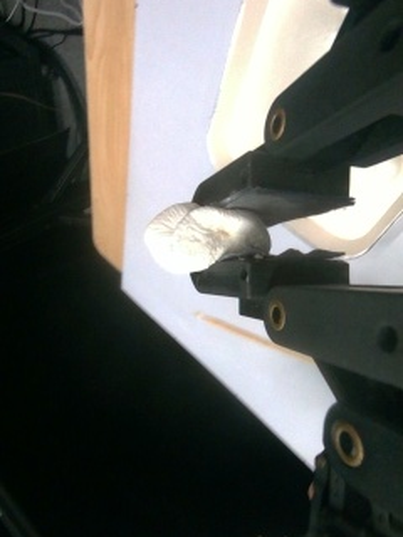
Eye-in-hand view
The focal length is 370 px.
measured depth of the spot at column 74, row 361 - 110.4 centimetres.
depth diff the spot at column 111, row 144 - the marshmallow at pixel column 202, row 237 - 36.5 centimetres.
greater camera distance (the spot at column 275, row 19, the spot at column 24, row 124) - The spot at column 24, row 124.
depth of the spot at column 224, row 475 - 97.2 centimetres.
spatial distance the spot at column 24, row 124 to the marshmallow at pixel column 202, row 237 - 158.5 centimetres.
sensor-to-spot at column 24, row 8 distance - 142.6 centimetres.
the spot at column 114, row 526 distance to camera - 86.5 centimetres.
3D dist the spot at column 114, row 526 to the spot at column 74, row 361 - 45.3 centimetres.
